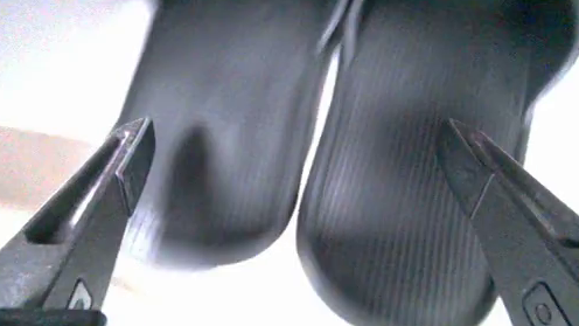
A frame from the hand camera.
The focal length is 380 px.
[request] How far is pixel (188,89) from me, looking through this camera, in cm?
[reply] 17.2 centimeters
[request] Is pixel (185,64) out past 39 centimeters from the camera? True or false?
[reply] false
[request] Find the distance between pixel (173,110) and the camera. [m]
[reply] 0.169 meters
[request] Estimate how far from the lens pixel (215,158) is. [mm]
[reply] 164 millimeters
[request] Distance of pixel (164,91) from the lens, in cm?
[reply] 17.2 centimeters
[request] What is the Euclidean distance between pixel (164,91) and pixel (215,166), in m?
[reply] 0.044 meters
